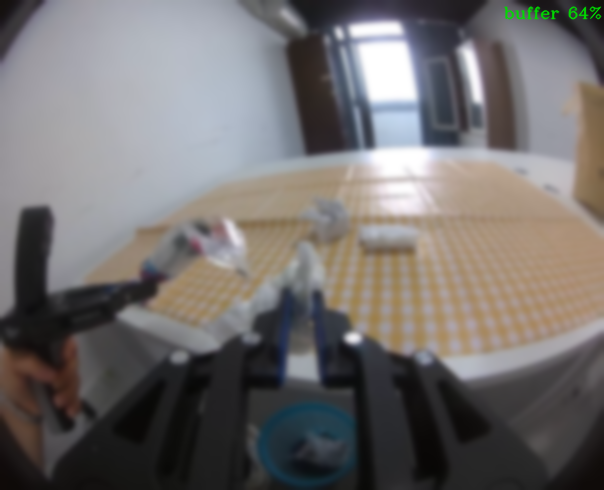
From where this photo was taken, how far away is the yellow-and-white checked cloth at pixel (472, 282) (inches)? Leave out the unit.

8

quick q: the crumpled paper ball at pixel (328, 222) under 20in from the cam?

yes

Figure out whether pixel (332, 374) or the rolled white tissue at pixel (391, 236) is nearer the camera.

pixel (332, 374)

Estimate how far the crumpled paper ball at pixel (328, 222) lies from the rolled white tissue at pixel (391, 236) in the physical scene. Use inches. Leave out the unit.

4

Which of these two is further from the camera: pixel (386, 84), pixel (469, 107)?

pixel (386, 84)

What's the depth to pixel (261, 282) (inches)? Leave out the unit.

11

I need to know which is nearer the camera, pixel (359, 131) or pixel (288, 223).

pixel (288, 223)

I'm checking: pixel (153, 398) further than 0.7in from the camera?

yes

